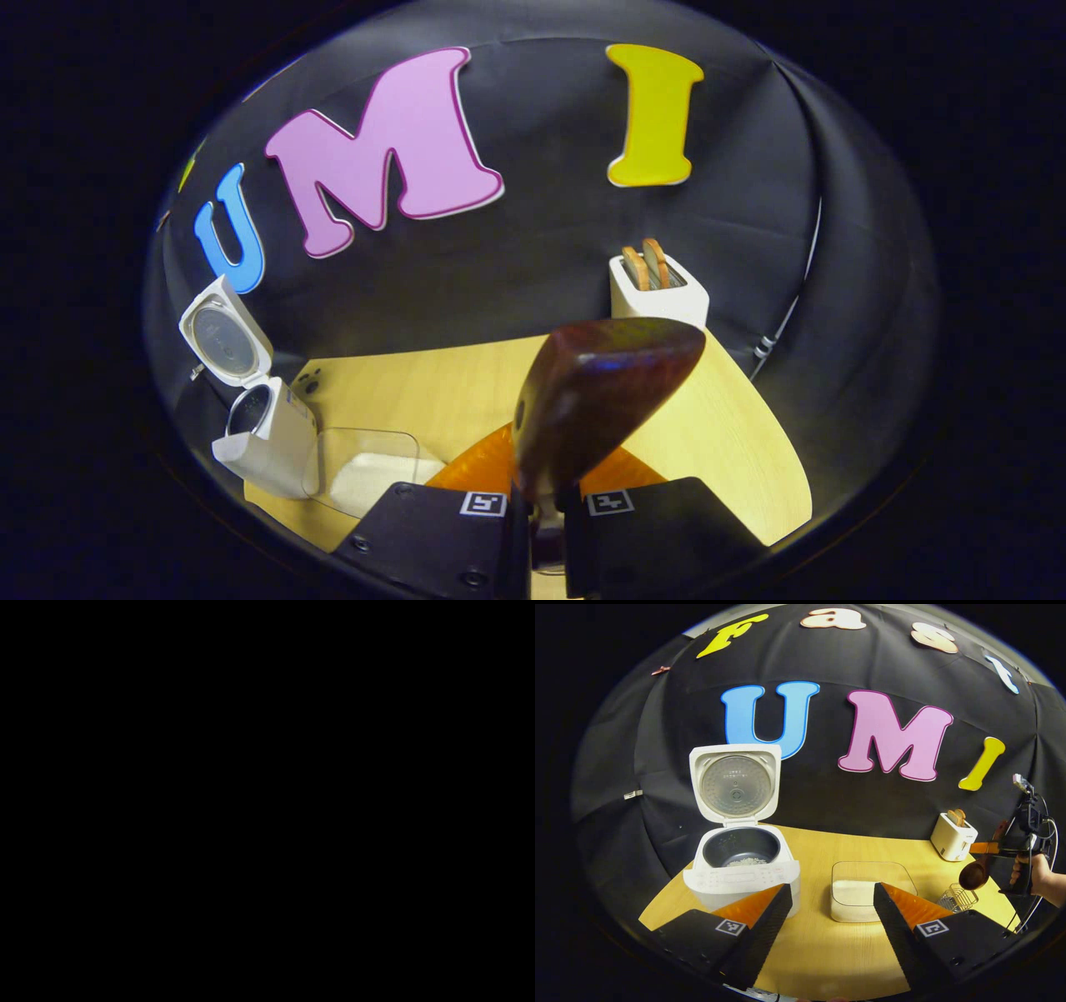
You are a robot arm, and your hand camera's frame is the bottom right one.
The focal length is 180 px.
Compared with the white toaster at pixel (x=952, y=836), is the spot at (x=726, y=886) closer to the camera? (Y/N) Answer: Y.
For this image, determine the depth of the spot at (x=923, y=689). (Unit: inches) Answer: Roughly 13 in.
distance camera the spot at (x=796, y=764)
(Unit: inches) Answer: Roughly 23 in.
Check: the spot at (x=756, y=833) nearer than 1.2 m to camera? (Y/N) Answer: Y.
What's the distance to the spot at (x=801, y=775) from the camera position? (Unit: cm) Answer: Roughly 61 cm.
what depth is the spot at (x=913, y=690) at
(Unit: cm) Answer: Roughly 35 cm.
